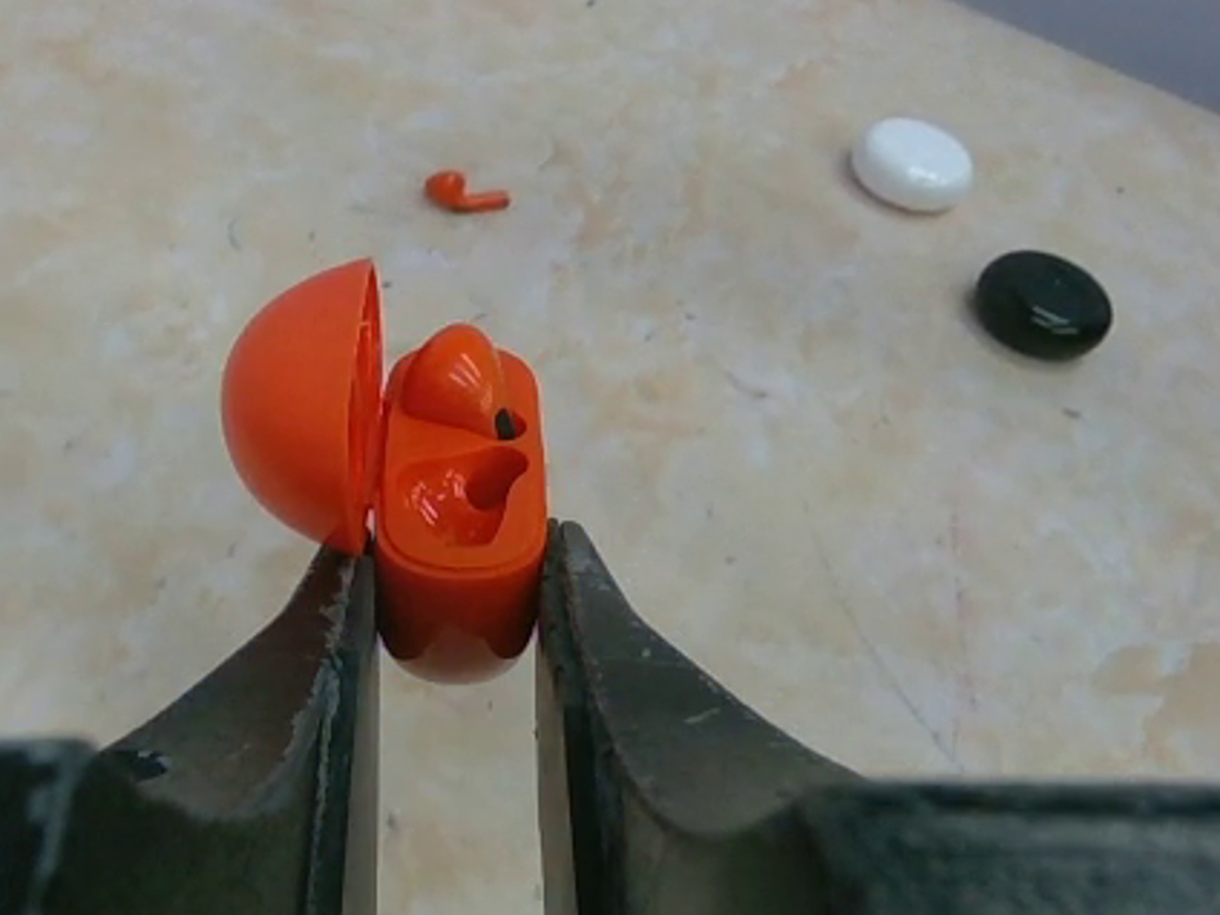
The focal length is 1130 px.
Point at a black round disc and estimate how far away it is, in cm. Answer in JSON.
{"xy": [1043, 306], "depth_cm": 41.0}
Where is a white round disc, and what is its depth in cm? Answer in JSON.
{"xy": [910, 162], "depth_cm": 46.2}
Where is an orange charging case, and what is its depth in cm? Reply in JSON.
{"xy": [335, 447], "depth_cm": 11.9}
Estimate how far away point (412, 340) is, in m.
0.377
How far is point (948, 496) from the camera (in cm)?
36.5
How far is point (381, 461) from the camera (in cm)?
13.6
